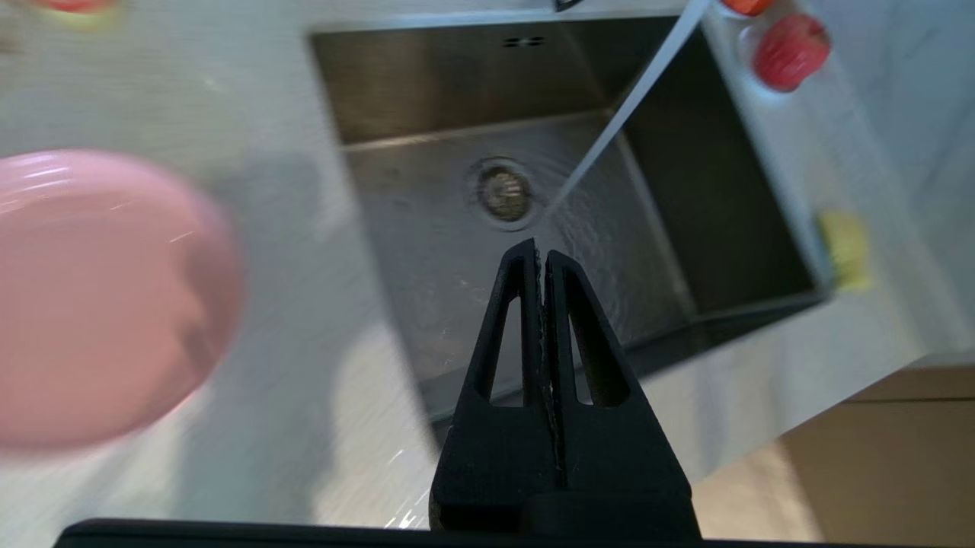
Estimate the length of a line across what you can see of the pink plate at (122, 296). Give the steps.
True size ~ 18.9 cm
Endpoints: (122, 155), (122, 434)
Size in the image = 434 - 155 = 279 px
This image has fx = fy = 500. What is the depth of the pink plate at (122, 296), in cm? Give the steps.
Depth = focal length * true size / size in the image = 500 * 18.9 / 279 = 33.9 cm
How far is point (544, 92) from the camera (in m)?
0.682
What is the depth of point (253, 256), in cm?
36.3
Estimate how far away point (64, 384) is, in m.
0.308
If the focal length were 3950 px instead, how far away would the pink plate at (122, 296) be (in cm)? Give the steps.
Depth = focal length * true size / size in the image = 3950 * 18.9 / 279 = 267.6 cm
